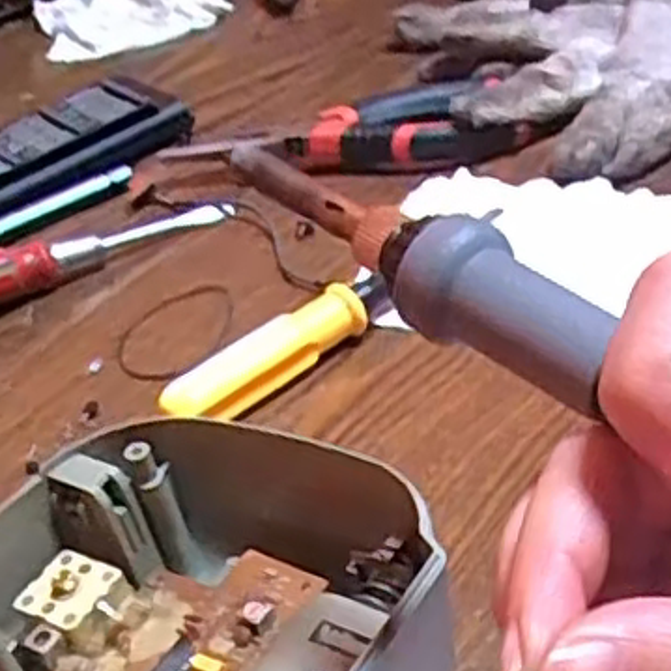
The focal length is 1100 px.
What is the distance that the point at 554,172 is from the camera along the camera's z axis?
0.477 metres

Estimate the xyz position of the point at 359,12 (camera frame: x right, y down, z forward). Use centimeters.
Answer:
(1.5, -17.4, 63.0)

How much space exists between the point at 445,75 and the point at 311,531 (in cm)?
29.9

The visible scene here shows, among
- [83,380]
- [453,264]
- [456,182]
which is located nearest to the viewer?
[453,264]

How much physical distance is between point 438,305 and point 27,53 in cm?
51.9

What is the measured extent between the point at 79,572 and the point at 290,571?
0.180 ft

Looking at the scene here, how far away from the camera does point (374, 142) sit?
1.657 feet

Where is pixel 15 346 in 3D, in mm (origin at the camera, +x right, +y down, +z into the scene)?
(-120, 6, 438)

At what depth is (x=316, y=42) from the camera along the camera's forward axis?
606 millimetres

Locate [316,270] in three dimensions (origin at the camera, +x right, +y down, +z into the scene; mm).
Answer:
(-7, -25, 449)

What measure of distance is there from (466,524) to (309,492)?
6.0 centimetres

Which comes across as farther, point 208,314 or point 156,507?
point 208,314

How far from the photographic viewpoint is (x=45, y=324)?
17.57 inches

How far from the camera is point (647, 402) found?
15.4cm

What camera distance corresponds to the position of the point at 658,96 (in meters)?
0.477

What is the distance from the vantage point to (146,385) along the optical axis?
409mm

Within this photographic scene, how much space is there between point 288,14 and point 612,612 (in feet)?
1.808

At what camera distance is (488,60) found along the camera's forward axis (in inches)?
20.83

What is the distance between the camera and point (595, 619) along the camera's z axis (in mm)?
150

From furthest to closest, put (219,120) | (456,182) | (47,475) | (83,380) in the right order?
(219,120) > (456,182) > (83,380) > (47,475)

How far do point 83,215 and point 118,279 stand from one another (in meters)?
0.060

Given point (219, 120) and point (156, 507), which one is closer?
point (156, 507)

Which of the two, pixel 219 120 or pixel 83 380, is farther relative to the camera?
pixel 219 120
